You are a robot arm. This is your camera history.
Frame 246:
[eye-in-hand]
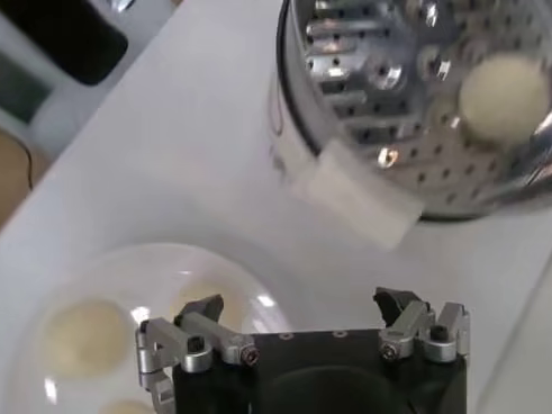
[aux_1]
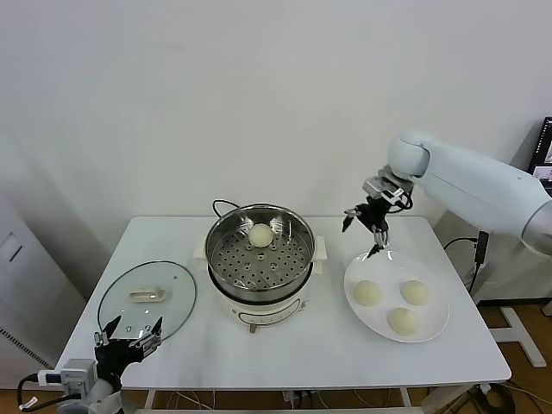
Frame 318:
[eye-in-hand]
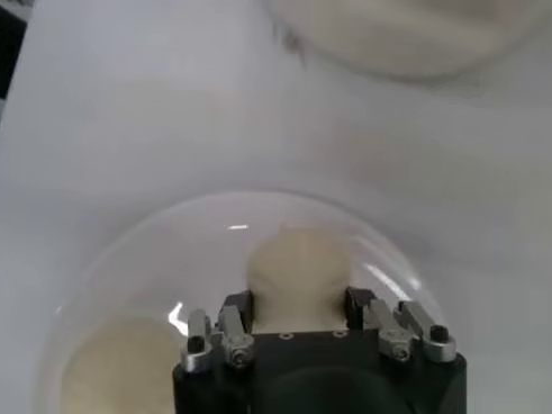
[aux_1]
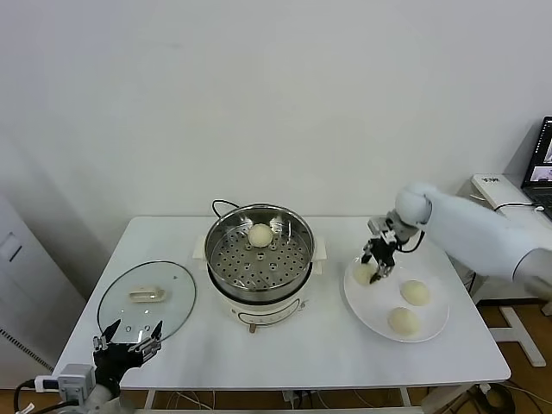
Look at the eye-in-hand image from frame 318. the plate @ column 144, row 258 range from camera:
28.4 centimetres
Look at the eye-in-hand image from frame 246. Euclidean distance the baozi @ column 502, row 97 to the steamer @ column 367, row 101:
11.2 centimetres
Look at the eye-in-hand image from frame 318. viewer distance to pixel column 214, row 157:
30.9 centimetres
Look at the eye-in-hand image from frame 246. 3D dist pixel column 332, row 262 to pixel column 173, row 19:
36.6 centimetres
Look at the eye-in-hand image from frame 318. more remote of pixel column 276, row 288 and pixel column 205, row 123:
pixel column 205, row 123
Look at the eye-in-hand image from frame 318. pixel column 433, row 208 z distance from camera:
32.0 centimetres
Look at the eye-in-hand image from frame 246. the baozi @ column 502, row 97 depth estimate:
31.0 centimetres
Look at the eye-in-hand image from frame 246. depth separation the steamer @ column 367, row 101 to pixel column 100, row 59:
57.4 centimetres
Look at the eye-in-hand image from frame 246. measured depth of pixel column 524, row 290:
50.2 centimetres
